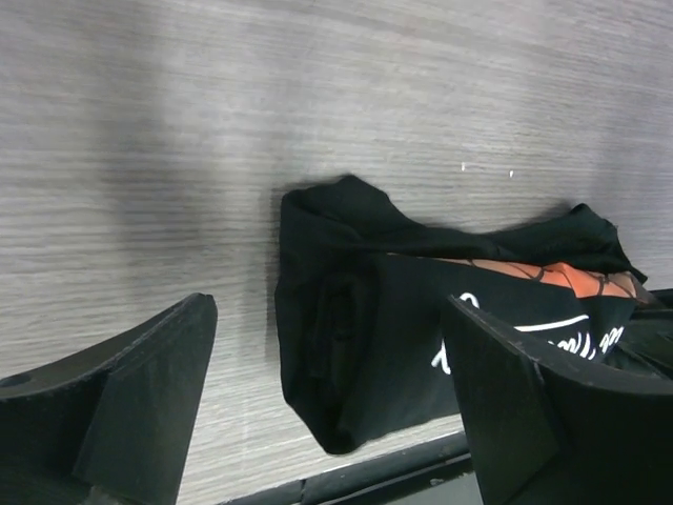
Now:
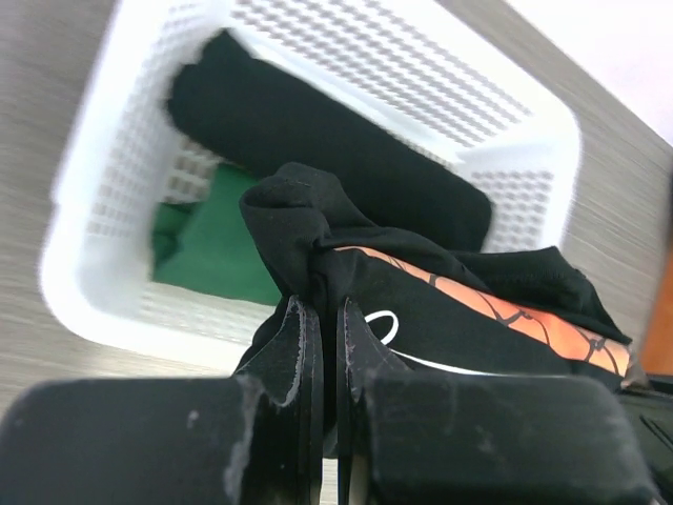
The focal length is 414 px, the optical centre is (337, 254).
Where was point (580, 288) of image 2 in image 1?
moved
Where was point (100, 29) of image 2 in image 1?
out of view
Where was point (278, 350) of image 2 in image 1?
on the gripper
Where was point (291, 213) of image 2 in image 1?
moved
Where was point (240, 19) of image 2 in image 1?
out of view
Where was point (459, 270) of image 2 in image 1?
moved
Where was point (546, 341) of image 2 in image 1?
moved
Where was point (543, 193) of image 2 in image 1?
out of view
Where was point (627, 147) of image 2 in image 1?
out of view
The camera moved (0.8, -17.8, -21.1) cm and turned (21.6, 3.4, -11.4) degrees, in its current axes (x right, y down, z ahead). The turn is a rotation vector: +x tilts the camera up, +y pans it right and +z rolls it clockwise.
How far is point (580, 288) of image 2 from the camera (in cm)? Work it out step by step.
Same point in image 1: it moved, so can't triangulate
Depth by eye ≈ 21.4 cm
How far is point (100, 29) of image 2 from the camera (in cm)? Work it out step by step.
Same point in image 1: out of view, so can't triangulate
Depth by eye ≈ 28.4 cm
